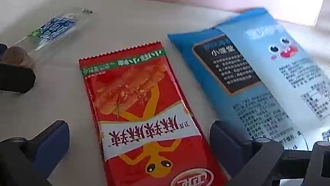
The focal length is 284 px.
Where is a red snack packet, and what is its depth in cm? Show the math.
Location: (146, 114)
Edge pixels: (100, 142), (196, 120)
Size in the image = √((196 - 100)² + (142 - 120)²) = 98 px
True size ≈ 5.5 cm
Depth = focal length × true size / size in the image = 284 × 5.5 / 98 = 15.9 cm
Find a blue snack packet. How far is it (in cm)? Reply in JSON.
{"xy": [267, 76], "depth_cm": 16.4}
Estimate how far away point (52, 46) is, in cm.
22.8
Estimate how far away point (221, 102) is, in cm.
15.7
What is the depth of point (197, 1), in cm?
24.8
